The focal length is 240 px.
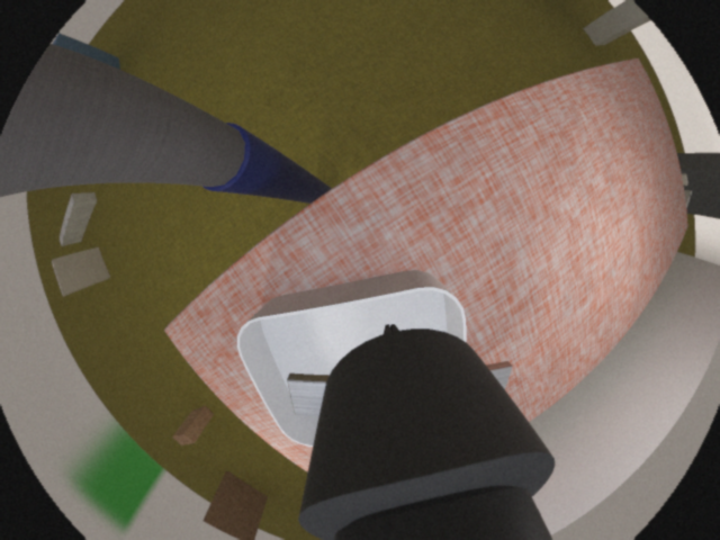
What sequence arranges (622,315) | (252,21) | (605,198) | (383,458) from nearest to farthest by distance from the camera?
(383,458), (605,198), (622,315), (252,21)

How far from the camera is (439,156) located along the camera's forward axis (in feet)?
0.819

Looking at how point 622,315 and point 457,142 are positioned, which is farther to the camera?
point 622,315

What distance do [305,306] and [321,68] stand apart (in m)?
1.170

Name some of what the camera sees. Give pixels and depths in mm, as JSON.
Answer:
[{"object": "bin", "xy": [335, 333], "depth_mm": 301}]

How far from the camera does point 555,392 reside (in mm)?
335

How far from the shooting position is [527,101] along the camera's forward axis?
0.220m

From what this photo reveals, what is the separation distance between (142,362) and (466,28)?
127.60 inches

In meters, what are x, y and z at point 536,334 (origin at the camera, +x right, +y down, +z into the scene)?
(0.283, 0.104, 0.302)

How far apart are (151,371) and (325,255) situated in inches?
84.68

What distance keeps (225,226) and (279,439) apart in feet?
3.251

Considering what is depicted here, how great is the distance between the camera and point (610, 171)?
0.754 feet

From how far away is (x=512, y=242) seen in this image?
0.270m

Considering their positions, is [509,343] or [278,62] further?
[278,62]

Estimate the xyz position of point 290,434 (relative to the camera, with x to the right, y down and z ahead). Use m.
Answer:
(-0.100, 0.238, 0.278)

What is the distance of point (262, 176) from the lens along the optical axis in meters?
0.295

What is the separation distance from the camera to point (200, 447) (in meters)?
1.524

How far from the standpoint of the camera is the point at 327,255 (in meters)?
0.281
